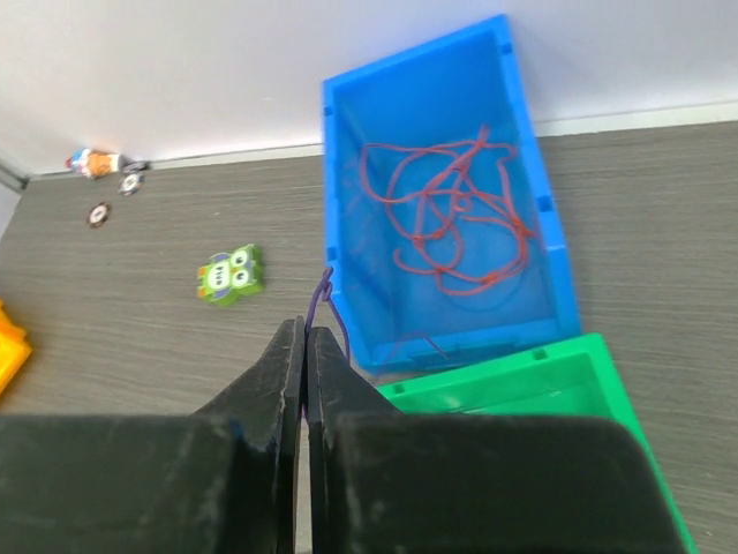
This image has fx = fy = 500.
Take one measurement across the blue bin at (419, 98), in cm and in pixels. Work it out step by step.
Actual size ≈ 14.9 cm
Edge pixels: (324, 233), (546, 173)
Apparent size = sqrt((546 - 324)^2 + (233 - 173)^2) = 230 px
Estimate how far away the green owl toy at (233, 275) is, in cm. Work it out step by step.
Actual size ≈ 7.2 cm
Edge pixels: (198, 286), (261, 267)
Apparent size = sqrt((261 - 198)^2 + (286 - 267)^2) = 66 px
Depth = focal length * actual size / apparent size = 500 * 7.2 / 66 = 54.5 cm
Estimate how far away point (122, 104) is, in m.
0.596
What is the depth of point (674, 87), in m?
0.397
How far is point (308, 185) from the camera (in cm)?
54.0
